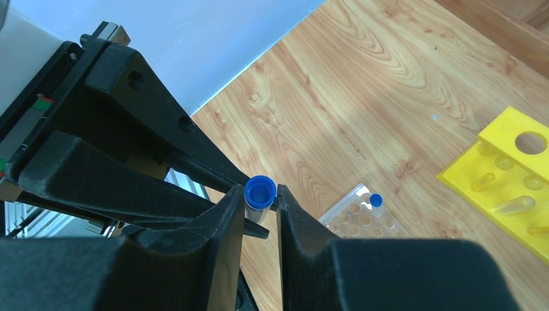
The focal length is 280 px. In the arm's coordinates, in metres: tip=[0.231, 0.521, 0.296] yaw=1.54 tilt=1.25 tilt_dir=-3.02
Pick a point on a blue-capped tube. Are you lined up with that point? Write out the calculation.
Blue-capped tube: at (259, 188)
Where the gripper would land, going straight down: (348, 230)
Error right in the picture ≈ 0.008 m (measured parallel to the ground, though from here the point appears left of the landing spot)
Error up in the picture ≈ -0.003 m
Picture right, in the arm's axes = (cos(yaw), sin(yaw)) = (cos(1.54), sin(1.54)) = (0.031, 1.000)
Picture up, in the arm's axes = (-sin(yaw), cos(yaw)) = (-1.000, 0.031)
Move = error right × picture right + error up × picture up = 0.008 × (0.031, 1.000) + (-0.003) × (-1.000, 0.031) = (0.003, 0.008) m
Target = tip + move = (0.231, 0.521) + (0.003, 0.008) = (0.234, 0.529) m
Distance to move = √(0.003² + 0.008²) = 0.009 m
Lined up (within 0.02 m)? 0.009 < 0.02, so yes
